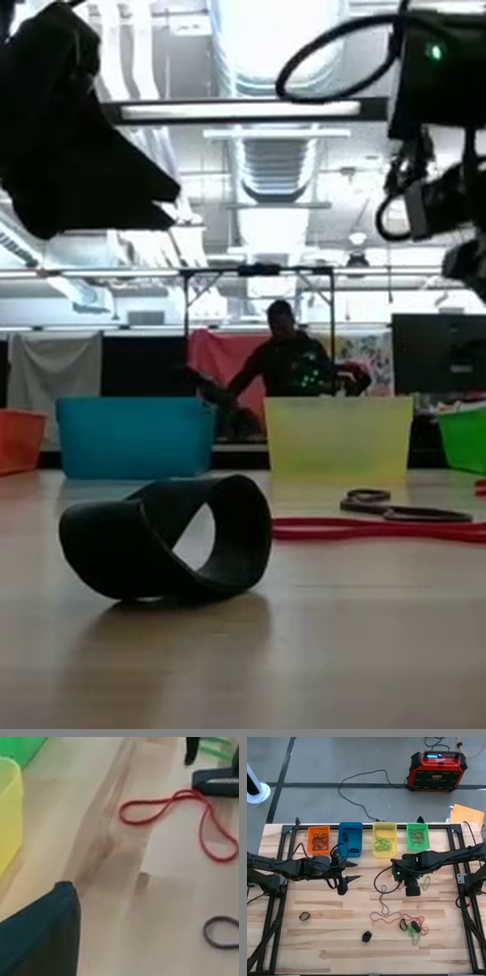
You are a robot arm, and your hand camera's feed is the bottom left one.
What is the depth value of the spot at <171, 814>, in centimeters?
Around 39.0 centimeters.
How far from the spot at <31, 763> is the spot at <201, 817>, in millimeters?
They're about 174 millimeters apart.
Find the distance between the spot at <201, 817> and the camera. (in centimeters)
38.7 centimeters.
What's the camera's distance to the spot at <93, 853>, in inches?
14.3 inches from the camera.
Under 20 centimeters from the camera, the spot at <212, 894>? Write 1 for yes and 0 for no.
0
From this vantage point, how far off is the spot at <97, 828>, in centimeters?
Its depth is about 38.1 centimeters.
